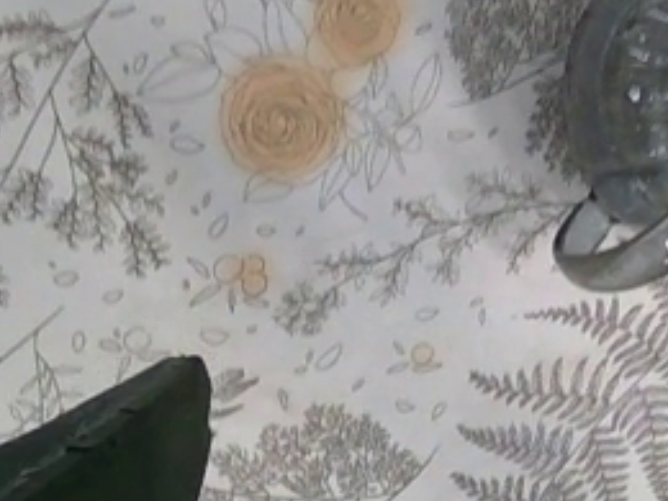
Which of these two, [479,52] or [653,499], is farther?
[653,499]

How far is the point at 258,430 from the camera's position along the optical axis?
1.135 ft

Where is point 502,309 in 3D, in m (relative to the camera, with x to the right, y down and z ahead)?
(0.059, 0.021, 0.349)

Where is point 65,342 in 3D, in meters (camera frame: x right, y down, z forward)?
(-0.084, 0.030, 0.335)

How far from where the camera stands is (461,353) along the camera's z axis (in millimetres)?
350

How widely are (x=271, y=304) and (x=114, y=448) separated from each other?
225mm

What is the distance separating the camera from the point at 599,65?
0.314 meters

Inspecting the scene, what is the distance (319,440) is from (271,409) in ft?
0.066

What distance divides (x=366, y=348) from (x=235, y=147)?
8.0cm

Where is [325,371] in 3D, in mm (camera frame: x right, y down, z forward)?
(-2, 41, 345)

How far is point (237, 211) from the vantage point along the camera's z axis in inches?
13.16

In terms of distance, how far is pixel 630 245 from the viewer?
0.281 metres

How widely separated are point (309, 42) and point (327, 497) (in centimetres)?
15.5

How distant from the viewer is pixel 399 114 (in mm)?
335

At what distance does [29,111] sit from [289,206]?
8.4 centimetres

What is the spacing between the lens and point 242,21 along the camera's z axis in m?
0.326

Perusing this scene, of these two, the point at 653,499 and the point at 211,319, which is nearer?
the point at 211,319

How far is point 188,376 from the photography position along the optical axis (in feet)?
0.469

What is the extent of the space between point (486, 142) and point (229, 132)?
3.36 inches

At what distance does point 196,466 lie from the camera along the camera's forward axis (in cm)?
14.8
